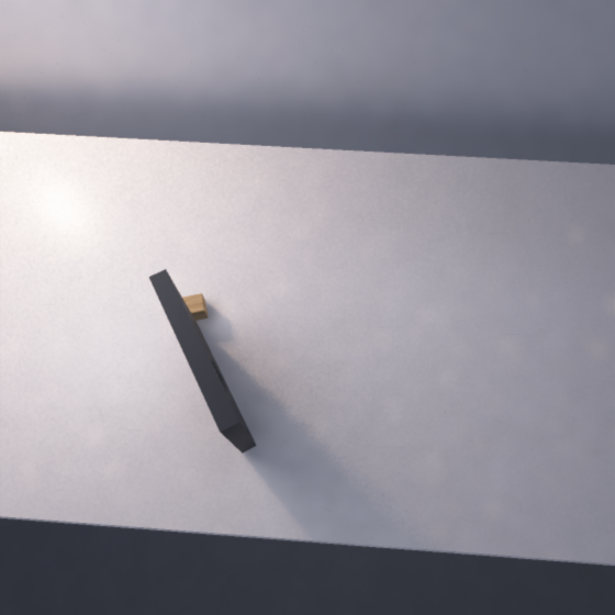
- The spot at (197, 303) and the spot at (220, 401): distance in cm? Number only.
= 23
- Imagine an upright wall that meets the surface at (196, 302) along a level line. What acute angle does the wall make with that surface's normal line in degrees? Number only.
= 1
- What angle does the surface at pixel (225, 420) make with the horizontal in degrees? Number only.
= 1
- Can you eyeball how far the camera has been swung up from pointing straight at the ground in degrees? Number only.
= 24
